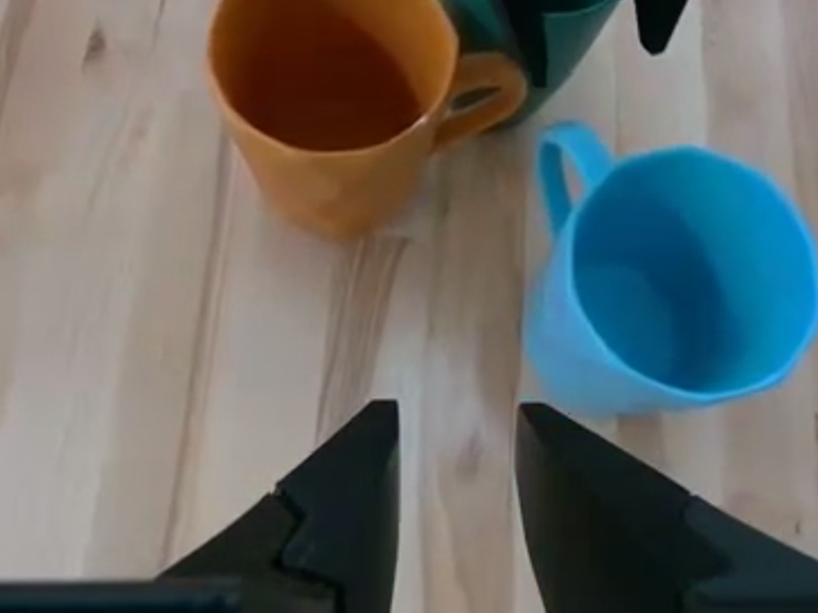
1. what move, relative to the hand itself, reaches the orange mug at 339,70
No need to be exact.
Should be 35 millimeters to the left, 42 millimeters up and 242 millimeters forward.
2. left/right distance from the fingertips to the light blue mug at 674,300
No need to be exact.
Maybe 113 millimeters to the right.
3. Along the approach direction, how far must the gripper still advance to reach the light blue mug at 674,300? No need to be exact.
The light blue mug at 674,300 is 205 millimeters ahead.
